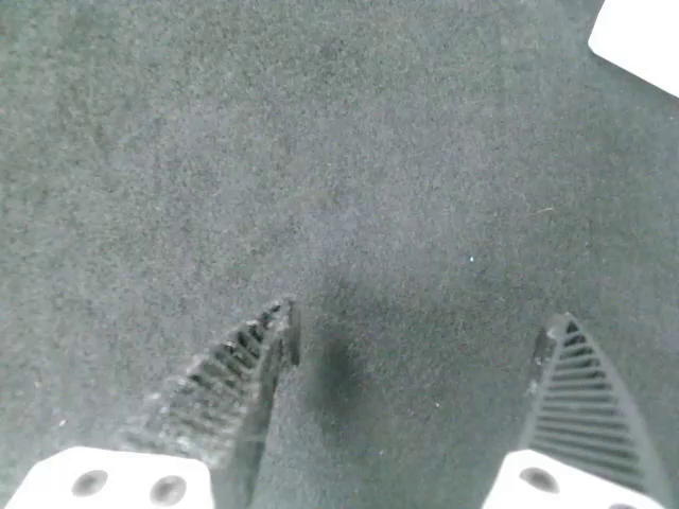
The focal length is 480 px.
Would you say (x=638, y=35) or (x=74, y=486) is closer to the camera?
(x=74, y=486)

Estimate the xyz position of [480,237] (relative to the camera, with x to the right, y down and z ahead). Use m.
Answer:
(0.046, -0.003, 0.151)

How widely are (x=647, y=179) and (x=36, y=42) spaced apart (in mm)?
192

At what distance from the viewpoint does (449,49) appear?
153 mm

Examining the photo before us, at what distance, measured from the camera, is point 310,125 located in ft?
0.484

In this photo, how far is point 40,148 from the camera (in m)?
0.141

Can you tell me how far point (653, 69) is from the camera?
0.500 ft

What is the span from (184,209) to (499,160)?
0.098 metres

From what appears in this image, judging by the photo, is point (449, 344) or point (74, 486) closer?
point (74, 486)

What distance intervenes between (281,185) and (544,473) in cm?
10.2

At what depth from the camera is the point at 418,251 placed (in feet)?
0.488

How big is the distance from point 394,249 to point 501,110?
5.6 centimetres

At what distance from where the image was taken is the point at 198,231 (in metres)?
0.143

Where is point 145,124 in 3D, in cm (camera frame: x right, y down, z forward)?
(-5.6, -3.7, 14.4)

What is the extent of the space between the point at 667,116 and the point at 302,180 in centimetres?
12.0

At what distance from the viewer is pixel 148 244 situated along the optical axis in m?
0.141

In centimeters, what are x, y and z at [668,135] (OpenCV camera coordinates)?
(10.8, -3.6, 15.6)

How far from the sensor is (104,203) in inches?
5.56

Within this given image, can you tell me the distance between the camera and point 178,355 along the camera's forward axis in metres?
0.140

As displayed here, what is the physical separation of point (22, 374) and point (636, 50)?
0.208 metres
